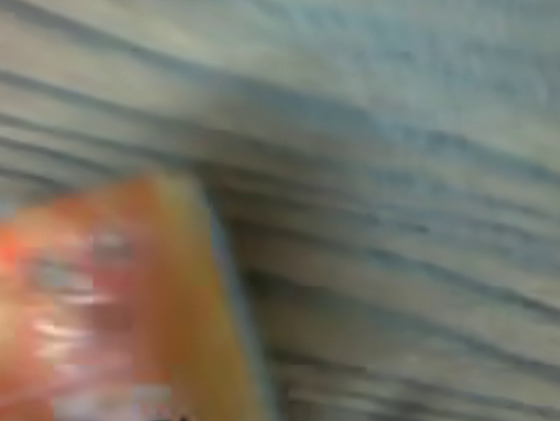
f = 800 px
<question>Please give distance of the orange packet located at <25, 348> from the spot at <480, 172>. Use mm.</question>
<answer>76 mm.</answer>
<question>From this vantage point, how far off is the orange packet located at <25, 348> (mm)?</question>
<answer>107 mm.</answer>
<question>depth from camera for the spot at <358, 157>
Use mm.</question>
<answer>132 mm.</answer>
<question>From the camera, how far is the spot at <480, 172> (mm)?</question>
<answer>133 mm.</answer>
<question>How far is the spot at <289, 101> from where the picture was taken (mm)?</question>
<answer>132 mm.</answer>
<question>Depth of the spot at <504, 187> from the viewer (mm)?</question>
<answer>133 mm.</answer>
<question>i need the depth for the spot at <314, 341>
Use mm.</question>
<answer>133 mm.</answer>
